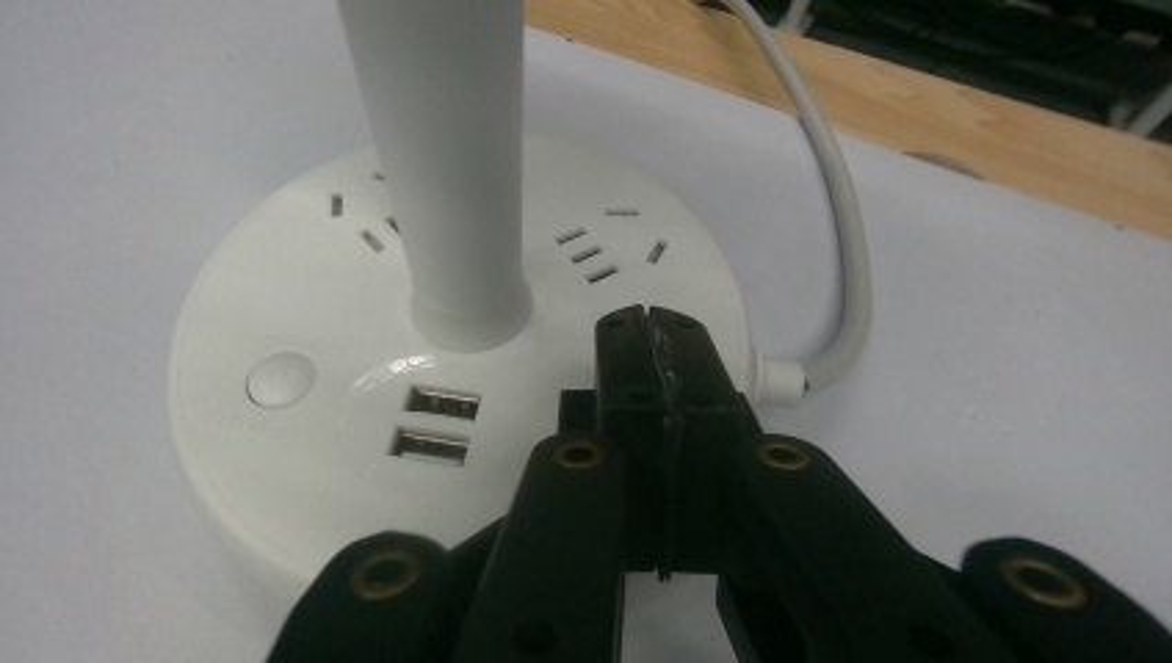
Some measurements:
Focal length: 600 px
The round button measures 1.2 cm across.
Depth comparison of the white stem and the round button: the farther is the round button.
